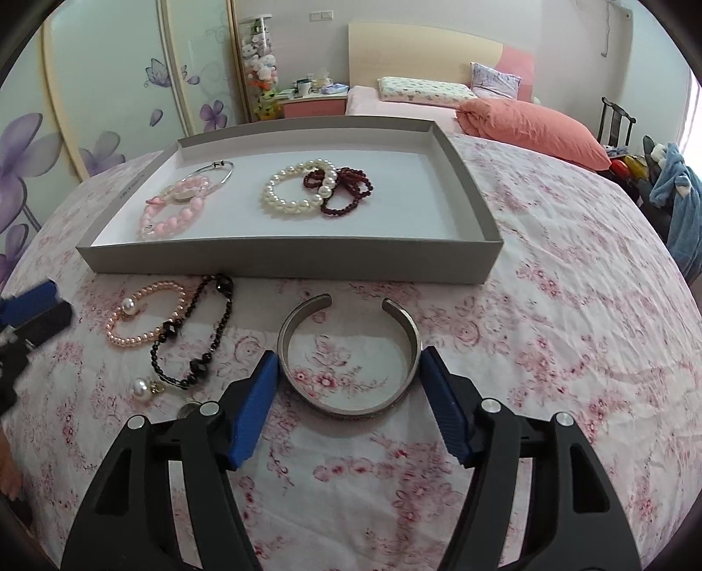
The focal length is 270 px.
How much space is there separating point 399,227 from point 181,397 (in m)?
0.170

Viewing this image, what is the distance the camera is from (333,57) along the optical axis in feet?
4.916

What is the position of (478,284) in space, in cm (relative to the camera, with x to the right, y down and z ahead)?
(7.7, 0.0, 15.0)

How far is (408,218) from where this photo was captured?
0.187 meters

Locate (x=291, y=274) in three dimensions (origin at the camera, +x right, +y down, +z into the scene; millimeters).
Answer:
(-33, -6, 150)

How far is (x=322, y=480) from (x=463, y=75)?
7.542 ft

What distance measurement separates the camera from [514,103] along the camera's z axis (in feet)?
2.749

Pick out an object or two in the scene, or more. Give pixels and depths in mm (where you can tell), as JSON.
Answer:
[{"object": "small pearl earring", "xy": [141, 387], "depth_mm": 102}, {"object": "grey tray", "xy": [285, 259], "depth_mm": 140}, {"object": "pink bead bracelet", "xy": [171, 220]}, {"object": "white pearl bracelet", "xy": [285, 193]}, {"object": "thin silver bangle", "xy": [220, 174]}, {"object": "peach pearl bracelet", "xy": [132, 341]}]

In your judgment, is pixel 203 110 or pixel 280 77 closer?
pixel 203 110

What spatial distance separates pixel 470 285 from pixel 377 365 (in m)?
0.074

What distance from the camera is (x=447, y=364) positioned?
0.121 metres

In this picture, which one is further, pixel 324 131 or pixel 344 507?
pixel 324 131

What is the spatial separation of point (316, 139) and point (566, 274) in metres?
0.275

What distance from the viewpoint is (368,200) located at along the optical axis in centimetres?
20.2

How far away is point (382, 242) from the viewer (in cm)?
12.5

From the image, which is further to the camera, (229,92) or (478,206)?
(229,92)

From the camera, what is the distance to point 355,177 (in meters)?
0.202

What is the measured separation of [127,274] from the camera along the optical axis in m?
0.165
